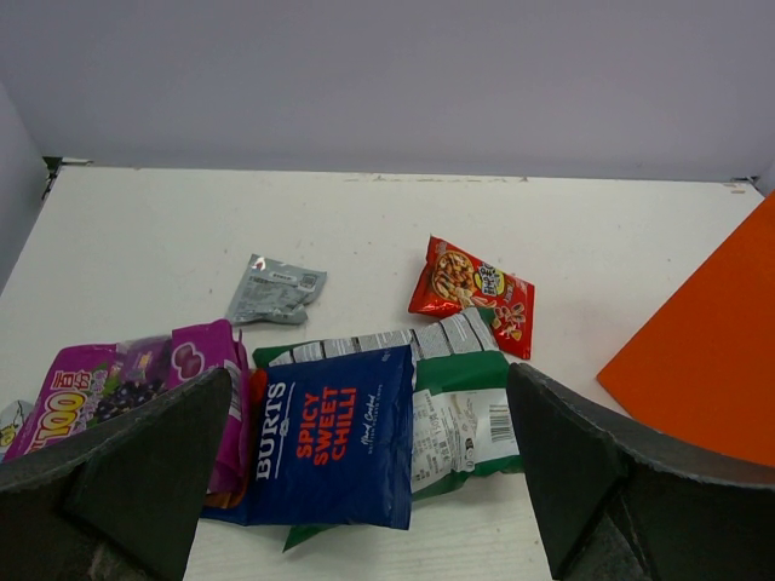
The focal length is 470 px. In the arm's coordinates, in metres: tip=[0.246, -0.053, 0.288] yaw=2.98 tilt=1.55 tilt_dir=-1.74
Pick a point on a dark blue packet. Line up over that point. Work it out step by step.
Dark blue packet: pixel (332, 465)
Going straight down, the gripper lands at: (334, 564)
Offset right in the image ≈ -0.007 m
Offset up in the image ≈ 0.050 m
Image right, in the arm's axes = (cos(yaw), sin(yaw)) = (cos(2.98), sin(2.98)) = (-0.987, 0.161)
Image up, in the arm's axes = (-sin(yaw), cos(yaw)) = (-0.161, -0.987)
Move = offset right * image right + offset up * image up = -0.007 * (-0.987, 0.161) + 0.050 * (-0.161, -0.987) = (-0.001, -0.050) m
Target = tip + move = (0.246, -0.053) + (-0.001, -0.050) = (0.245, -0.103) m
Length of the move = sqrt((-0.001)^2 + (-0.050)^2) = 0.050 m
Already lined up (within 0.02 m)? 0.050 >= 0.02, so no
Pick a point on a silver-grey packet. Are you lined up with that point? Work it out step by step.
Silver-grey packet: pixel (275, 289)
Going straight down, the gripper lands at: (334, 564)
Offset right in the image ≈ -0.083 m
Offset up in the image ≈ 0.262 m
Image right, in the arm's axes = (cos(yaw), sin(yaw)) = (cos(2.98), sin(2.98)) = (-0.987, 0.161)
Image up, in the arm's axes = (-sin(yaw), cos(yaw)) = (-0.161, -0.987)
Move = offset right * image right + offset up * image up = -0.083 * (-0.987, 0.161) + 0.262 * (-0.161, -0.987) = (0.040, -0.272) m
Target = tip + move = (0.246, -0.053) + (0.040, -0.272) = (0.286, -0.325) m
Length of the move = sqrt(0.040^2 + (-0.272)^2) = 0.275 m
Lined up (within 0.02 m)? 0.275 >= 0.02, so no
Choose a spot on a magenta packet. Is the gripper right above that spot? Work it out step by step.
Magenta packet: pixel (95, 381)
Going straight down, the gripper lands at: (334, 564)
Offset right in the image ≈ -0.200 m
Offset up in the image ≈ 0.113 m
Image right, in the arm's axes = (cos(yaw), sin(yaw)) = (cos(2.98), sin(2.98)) = (-0.987, 0.161)
Image up, in the arm's axes = (-sin(yaw), cos(yaw)) = (-0.161, -0.987)
Move = offset right * image right + offset up * image up = -0.200 * (-0.987, 0.161) + 0.113 * (-0.161, -0.987) = (0.179, -0.144) m
Target = tip + move = (0.246, -0.053) + (0.179, -0.144) = (0.425, -0.197) m
Length of the move = sqrt(0.179^2 + (-0.144)^2) = 0.230 m
Lined up (within 0.02 m)? 0.230 >= 0.02, so no
